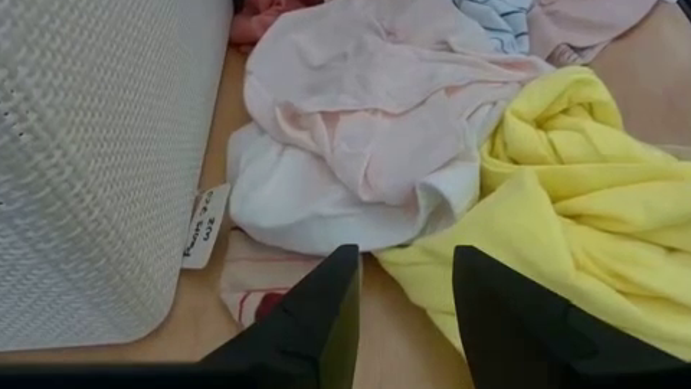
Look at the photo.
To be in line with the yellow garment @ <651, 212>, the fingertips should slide 10.4 cm right.
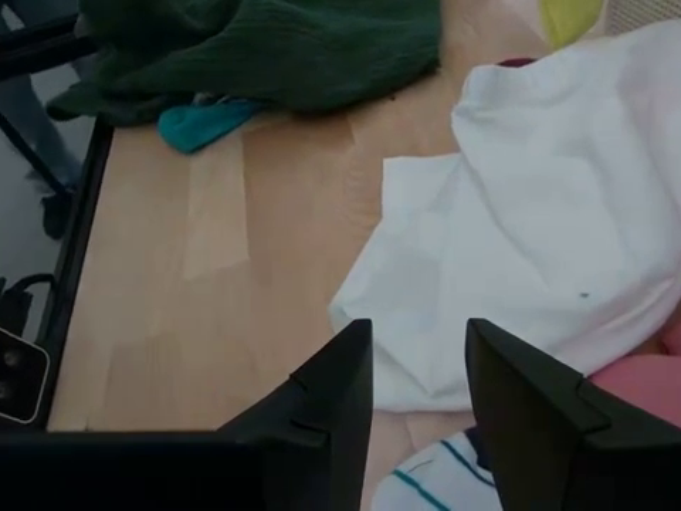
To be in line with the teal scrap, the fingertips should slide 14.7 cm left.
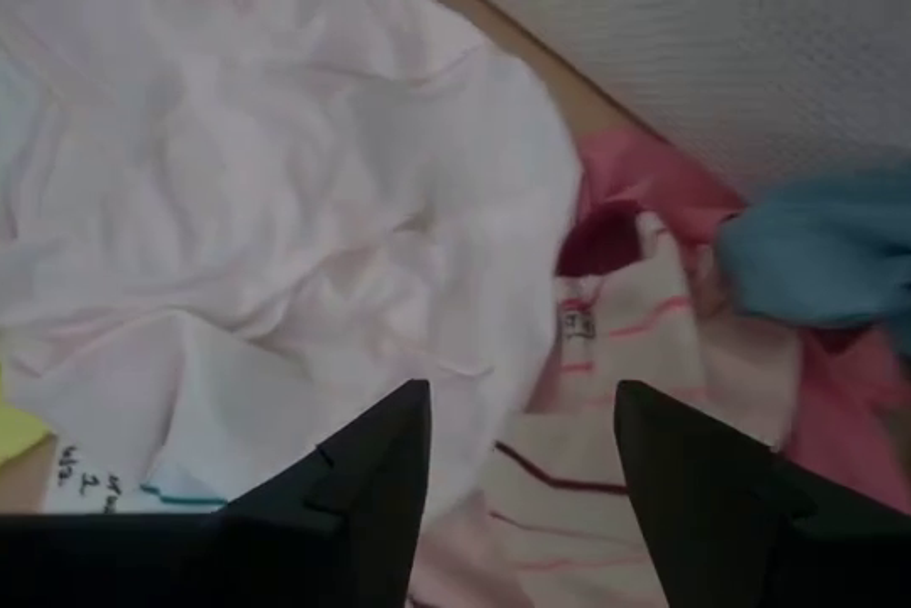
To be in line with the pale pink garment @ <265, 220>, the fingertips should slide 8.1 cm left.
